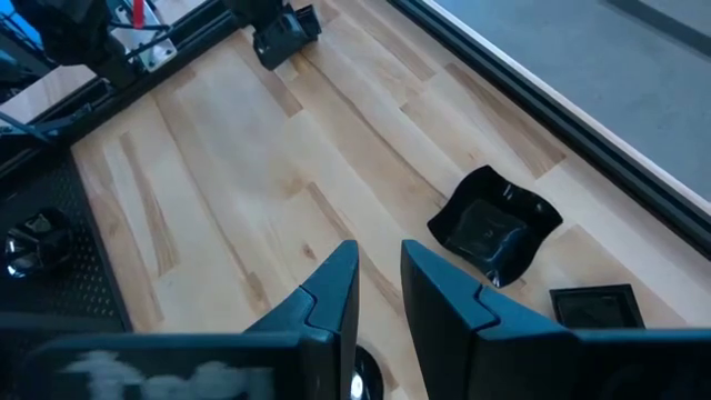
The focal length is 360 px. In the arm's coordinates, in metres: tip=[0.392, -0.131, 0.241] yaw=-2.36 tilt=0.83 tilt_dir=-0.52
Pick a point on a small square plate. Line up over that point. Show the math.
Small square plate: pixel (596, 307)
Spot straight below the gripper: (440, 331)
Offset right in the picture ≈ 0.128 m
Offset up in the picture ≈ 0.015 m
Picture right, in the arm's axes = (cos(yaw), sin(yaw)) = (cos(-2.36), sin(-2.36)) = (-0.710, -0.704)
Picture up, in the arm's axes = (-sin(yaw), cos(yaw)) = (0.704, -0.710)
Move = offset right × picture right + offset up × picture up = 0.128 × (-0.710, -0.704) + 0.015 × (0.704, -0.710) = (-0.080, -0.101) m
New position = tip + move = (0.392, -0.131) + (-0.080, -0.101) = (0.312, -0.232) m
Distance to move = √((-0.080)² + (-0.101)²) = 0.129 m
Lined up before moving (within 0.02 m)? 0.129 ≥ 0.02, so no
